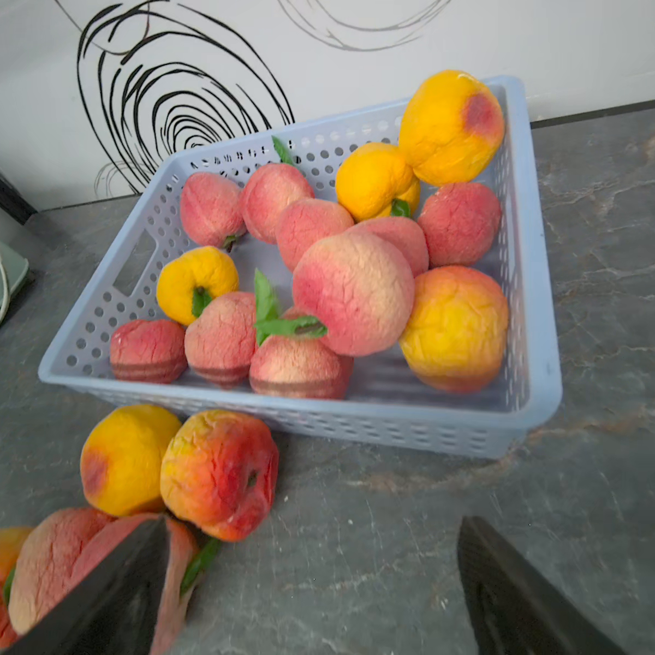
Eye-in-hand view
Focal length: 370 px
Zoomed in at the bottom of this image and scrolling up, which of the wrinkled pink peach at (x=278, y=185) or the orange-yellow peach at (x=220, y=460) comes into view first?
the orange-yellow peach
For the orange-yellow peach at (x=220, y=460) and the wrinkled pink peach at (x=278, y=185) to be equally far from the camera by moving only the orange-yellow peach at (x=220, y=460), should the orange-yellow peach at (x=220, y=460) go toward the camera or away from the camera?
away from the camera
